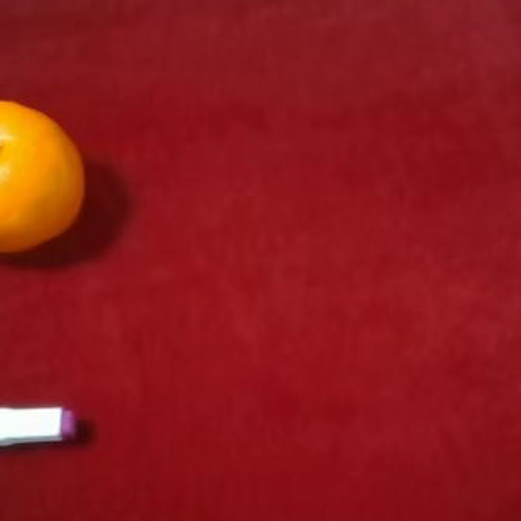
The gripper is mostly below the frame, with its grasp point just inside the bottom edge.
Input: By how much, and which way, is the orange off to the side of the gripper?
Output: 13.4 cm left
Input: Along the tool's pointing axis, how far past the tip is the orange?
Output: 32.7 cm
